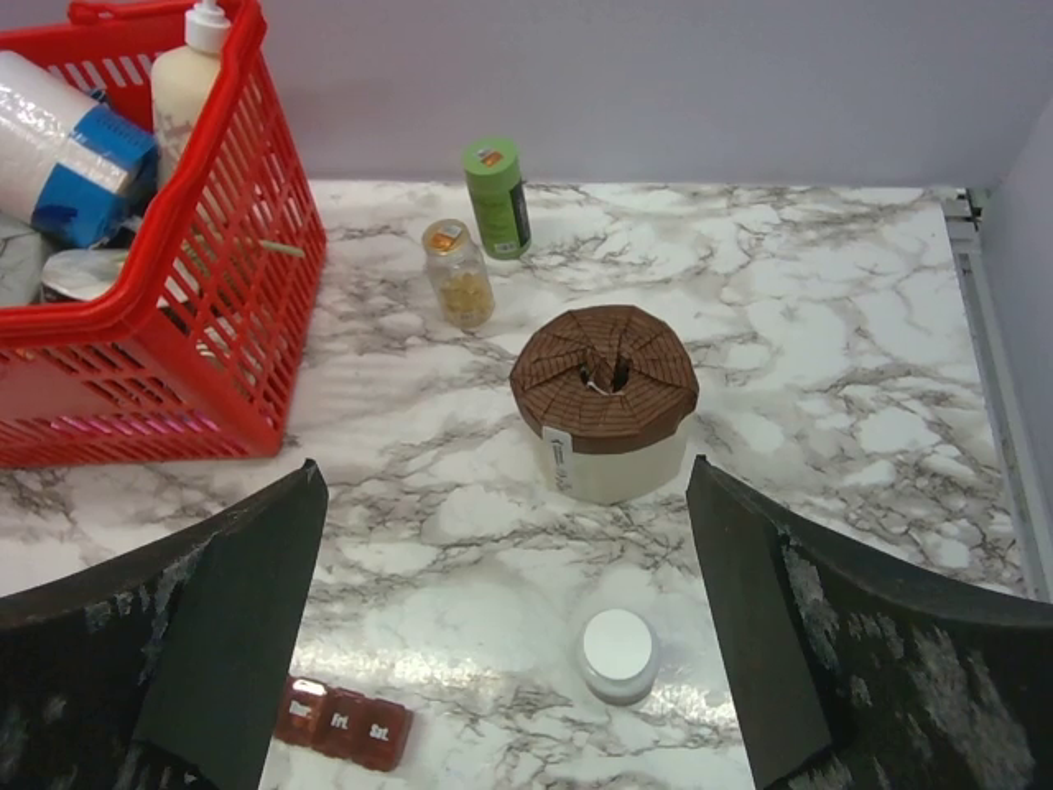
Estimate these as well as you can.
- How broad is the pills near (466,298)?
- Approximately 4.9cm.
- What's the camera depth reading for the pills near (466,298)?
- It's about 57.1cm away.
